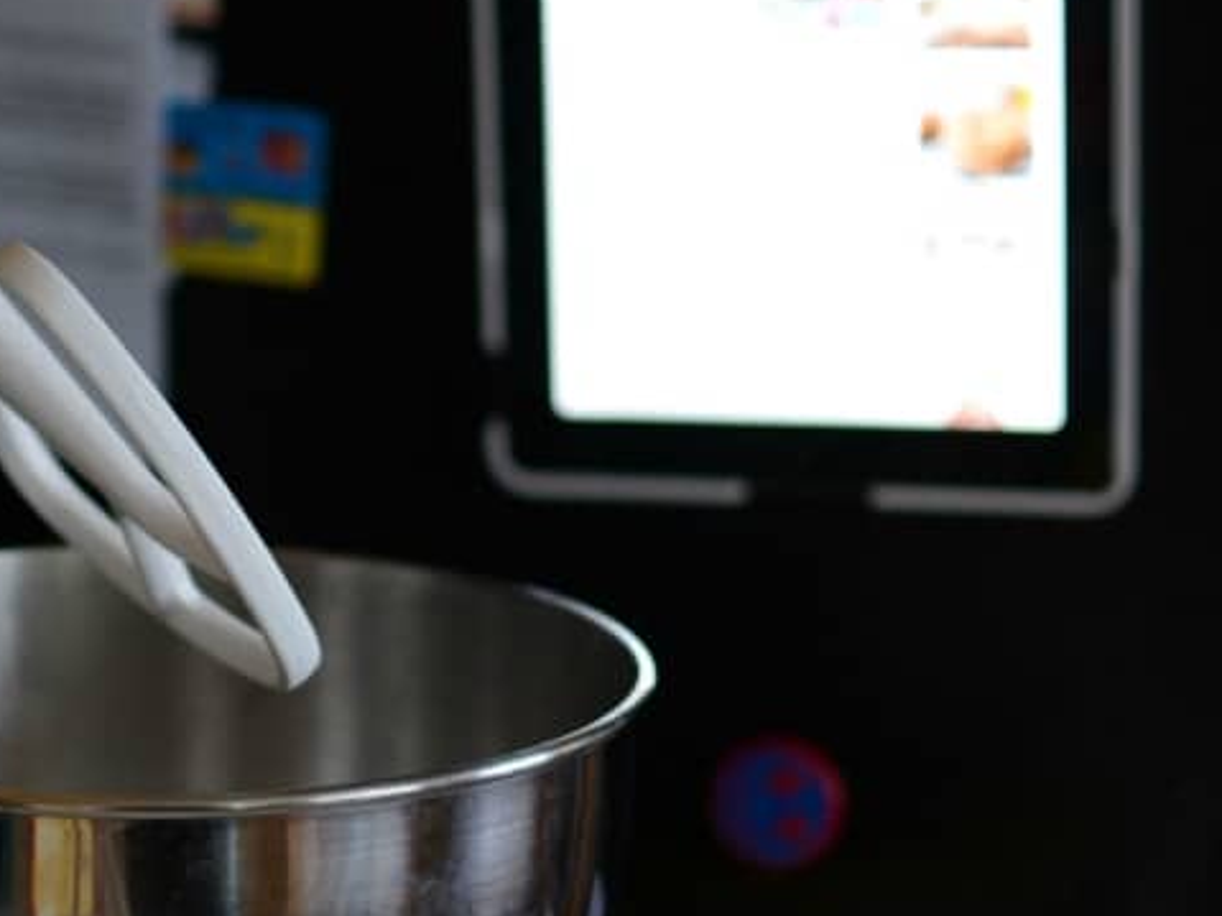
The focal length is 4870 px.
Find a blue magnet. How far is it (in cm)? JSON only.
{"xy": [779, 802], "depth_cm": 144.0}
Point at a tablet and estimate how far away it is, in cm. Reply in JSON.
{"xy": [807, 72], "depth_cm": 141.3}
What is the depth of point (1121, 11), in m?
1.386
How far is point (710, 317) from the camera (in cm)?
143.3
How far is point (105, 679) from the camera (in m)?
1.256
